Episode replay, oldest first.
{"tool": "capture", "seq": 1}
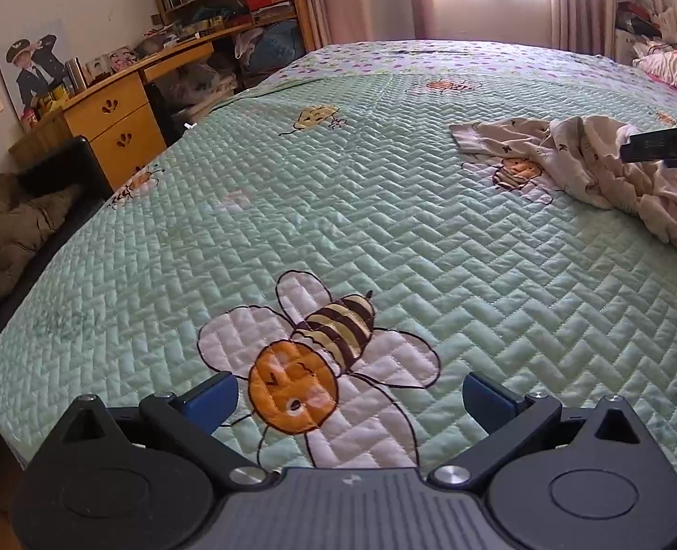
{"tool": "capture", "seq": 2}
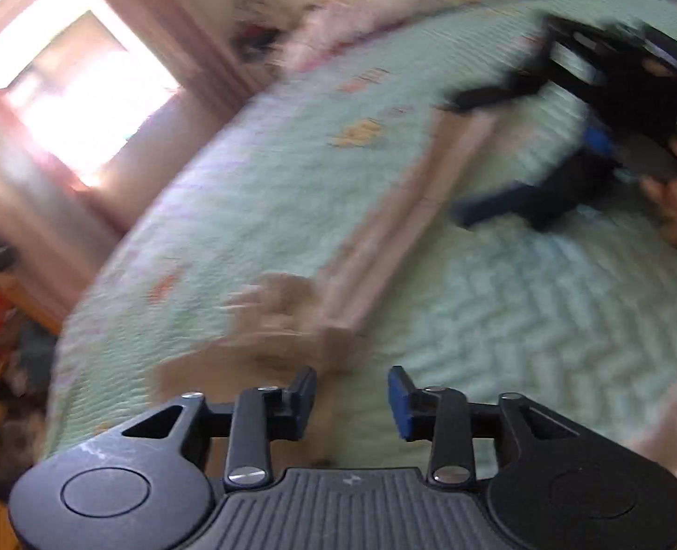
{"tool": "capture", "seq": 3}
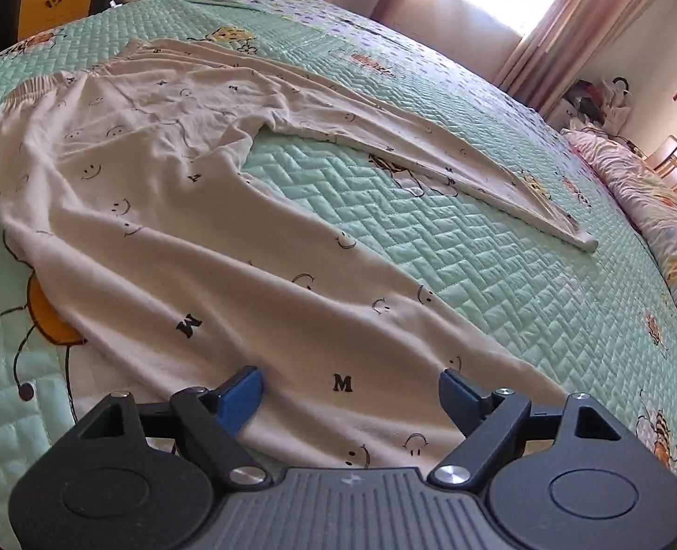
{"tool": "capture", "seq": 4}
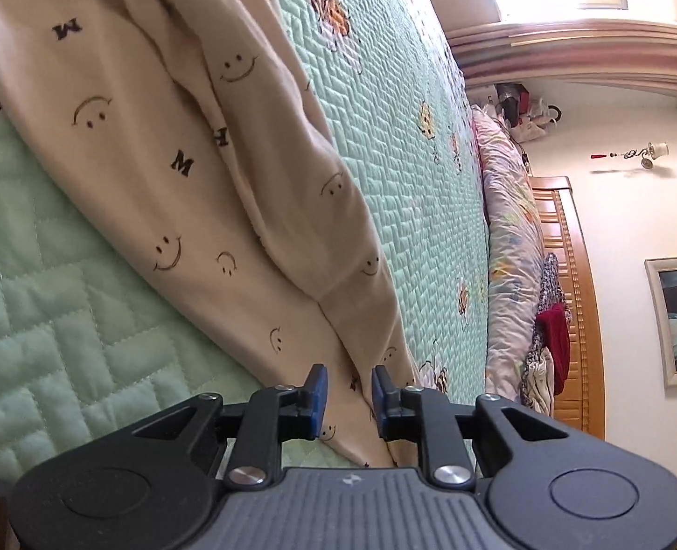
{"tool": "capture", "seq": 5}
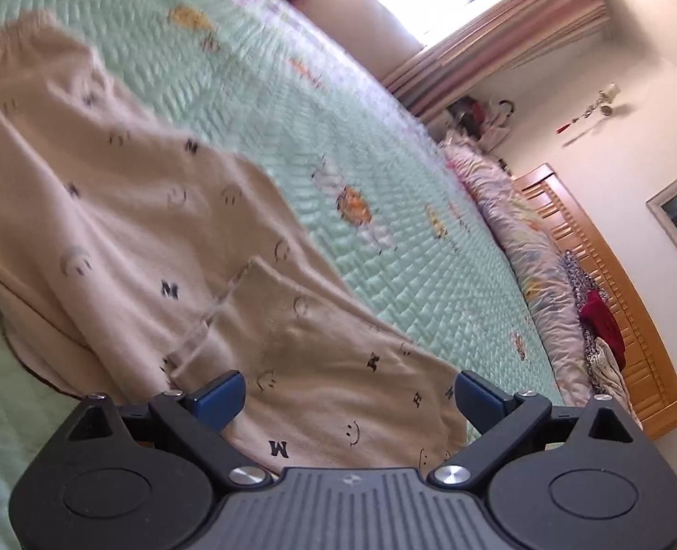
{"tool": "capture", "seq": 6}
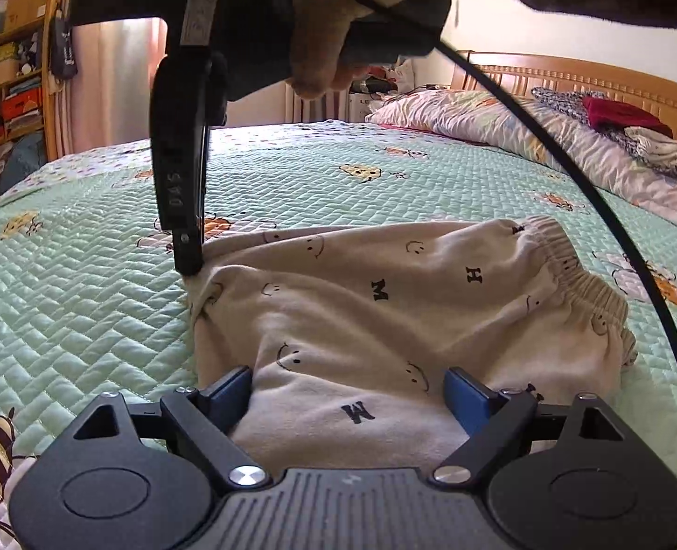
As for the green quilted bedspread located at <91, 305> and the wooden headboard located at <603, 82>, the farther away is the wooden headboard.
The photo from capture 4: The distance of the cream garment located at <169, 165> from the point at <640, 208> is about 246.6 cm.
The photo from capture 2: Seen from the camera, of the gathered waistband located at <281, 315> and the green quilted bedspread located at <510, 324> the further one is the gathered waistband.
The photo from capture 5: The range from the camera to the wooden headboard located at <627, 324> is 123.1 cm.
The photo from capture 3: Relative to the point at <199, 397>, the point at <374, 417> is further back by 5.9 cm.
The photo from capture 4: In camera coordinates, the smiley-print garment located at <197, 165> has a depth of 12.6 cm.
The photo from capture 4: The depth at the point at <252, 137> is 14.5 cm.
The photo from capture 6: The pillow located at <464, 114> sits 121.6 cm from the camera.
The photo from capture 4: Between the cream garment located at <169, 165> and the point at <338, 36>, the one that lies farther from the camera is the point at <338, 36>.
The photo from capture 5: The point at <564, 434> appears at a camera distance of 7.3 cm.
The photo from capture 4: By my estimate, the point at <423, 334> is 39.3 cm from the camera.
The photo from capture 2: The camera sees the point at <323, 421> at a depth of 20.4 cm.
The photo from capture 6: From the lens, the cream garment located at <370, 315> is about 15.4 cm away.
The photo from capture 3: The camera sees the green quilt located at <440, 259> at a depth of 26.8 cm.
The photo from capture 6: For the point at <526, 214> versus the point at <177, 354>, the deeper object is the point at <526, 214>.
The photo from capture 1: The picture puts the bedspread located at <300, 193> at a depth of 37.9 cm.
